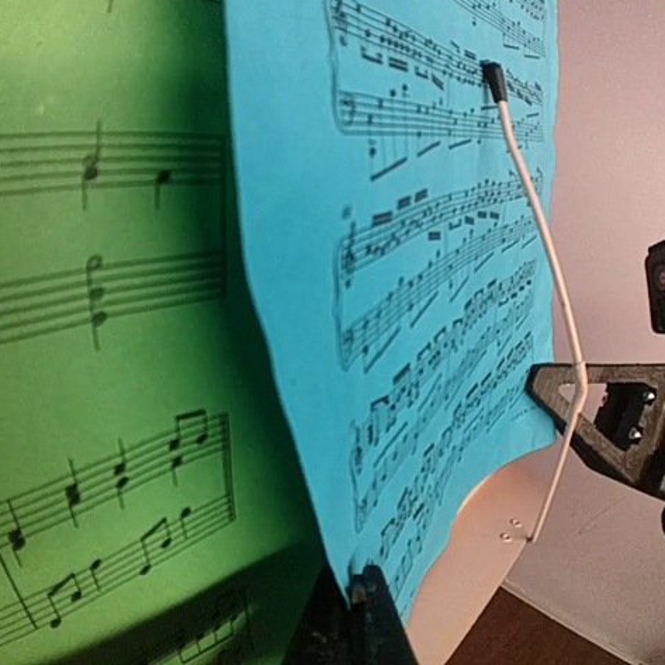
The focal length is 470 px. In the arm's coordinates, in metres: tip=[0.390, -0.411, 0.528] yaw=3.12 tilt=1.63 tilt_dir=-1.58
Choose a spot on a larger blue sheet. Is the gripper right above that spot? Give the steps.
Larger blue sheet: pixel (399, 281)
Where the gripper would land: (350, 587)
Error right in the picture ≈ 0.001 m
Error up in the picture ≈ 0.026 m
Picture right, in the arm's axes = (cos(yaw), sin(yaw)) = (cos(3.12), sin(3.12)) = (-1.000, 0.022)
Picture up, in the arm's axes = (-sin(yaw), cos(yaw)) = (-0.022, -1.000)
Move = error right × picture right + error up × picture up = 0.001 × (-1.000, 0.022) + 0.026 × (-0.022, -1.000) = (-0.002, -0.026) m
New position = tip + move = (0.390, -0.411) + (-0.002, -0.026) = (0.388, -0.437) m
Length of the move = √((-0.002)² + (-0.026)²) = 0.026 m
Lined up (within 0.02 m)? 0.026 ≥ 0.02, so no
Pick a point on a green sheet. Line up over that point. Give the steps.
Green sheet: pixel (97, 504)
Where the gripper would land: (350, 587)
Error right in the picture ≈ -0.039 m
Error up in the picture ≈ -0.025 m (measured in the arm's xy plane; from this camera angle, the point appears above the landing spot)
Picture right, in the arm's axes = (cos(yaw), sin(yaw)) = (cos(3.12), sin(3.12)) = (-1.000, 0.022)
Picture up, in the arm's axes = (-sin(yaw), cos(yaw)) = (-0.022, -1.000)
Move = error right × picture right + error up × picture up = -0.039 × (-1.000, 0.022) + (-0.025) × (-0.022, -1.000) = (0.040, 0.024) m
New position = tip + move = (0.390, -0.411) + (0.040, 0.024) = (0.430, -0.387) m
Length of the move = √(0.040² + 0.024²) = 0.047 m
Lined up to begin with (within 0.02 m)? 0.047 ≥ 0.02, so no
